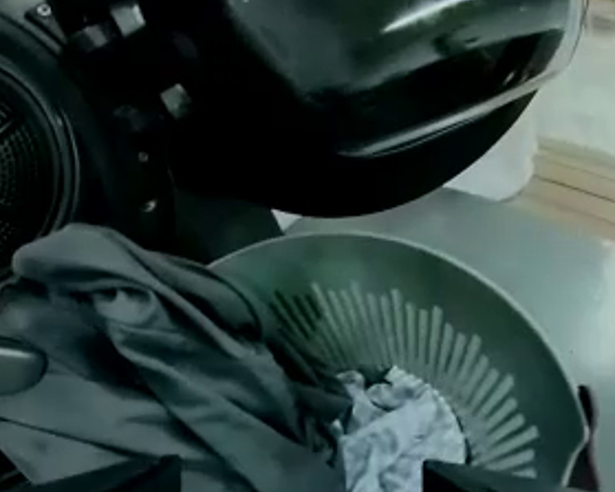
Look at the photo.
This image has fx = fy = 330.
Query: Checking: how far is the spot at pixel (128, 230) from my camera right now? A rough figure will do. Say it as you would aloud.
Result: Twenty-nine centimetres
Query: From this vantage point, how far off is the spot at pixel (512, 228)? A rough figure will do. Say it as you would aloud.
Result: Fifty-nine centimetres
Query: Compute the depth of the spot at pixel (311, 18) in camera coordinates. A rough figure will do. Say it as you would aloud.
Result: Nineteen centimetres
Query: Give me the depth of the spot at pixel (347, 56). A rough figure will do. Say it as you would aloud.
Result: Twenty centimetres
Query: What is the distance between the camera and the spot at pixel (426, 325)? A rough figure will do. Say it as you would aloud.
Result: Twenty-nine centimetres
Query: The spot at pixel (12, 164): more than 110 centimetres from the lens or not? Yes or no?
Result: No
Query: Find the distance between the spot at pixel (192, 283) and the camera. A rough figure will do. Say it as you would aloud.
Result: Twenty-five centimetres
